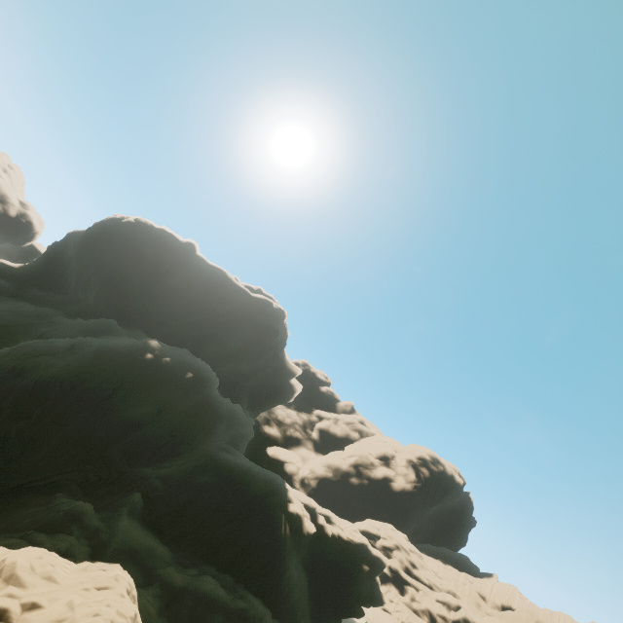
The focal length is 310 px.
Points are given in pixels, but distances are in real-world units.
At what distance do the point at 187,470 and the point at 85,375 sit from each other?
14502 mm

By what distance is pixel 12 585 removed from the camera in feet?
41.9

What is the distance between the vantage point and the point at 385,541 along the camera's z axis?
6072 centimetres

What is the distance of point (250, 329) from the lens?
5425 cm

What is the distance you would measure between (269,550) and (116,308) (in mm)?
36749

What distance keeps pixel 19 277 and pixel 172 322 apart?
24.5m

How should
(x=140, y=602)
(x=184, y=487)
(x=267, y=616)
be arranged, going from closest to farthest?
(x=140, y=602), (x=267, y=616), (x=184, y=487)

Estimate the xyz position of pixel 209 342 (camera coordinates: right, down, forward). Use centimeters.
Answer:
(-1583, 477, 4847)

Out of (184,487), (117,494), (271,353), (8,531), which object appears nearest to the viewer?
(8,531)

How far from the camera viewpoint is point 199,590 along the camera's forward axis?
2272cm

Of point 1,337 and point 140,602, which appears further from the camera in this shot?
point 1,337

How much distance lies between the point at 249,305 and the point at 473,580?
226 ft

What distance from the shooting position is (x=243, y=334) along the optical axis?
53.9 meters

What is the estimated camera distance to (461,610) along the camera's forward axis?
156 feet

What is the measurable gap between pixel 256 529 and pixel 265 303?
35.5m

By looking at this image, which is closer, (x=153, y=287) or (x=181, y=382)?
(x=181, y=382)

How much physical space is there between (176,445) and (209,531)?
27.7ft

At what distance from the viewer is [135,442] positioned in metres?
27.8

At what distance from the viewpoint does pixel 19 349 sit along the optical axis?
90.5ft

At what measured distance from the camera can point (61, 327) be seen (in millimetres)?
37938

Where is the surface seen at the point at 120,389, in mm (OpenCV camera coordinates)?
(-17021, 6973, 27719)

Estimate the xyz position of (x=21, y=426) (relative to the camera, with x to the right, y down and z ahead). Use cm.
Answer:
(-2176, 867, 2341)

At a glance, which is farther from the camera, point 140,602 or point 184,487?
point 184,487
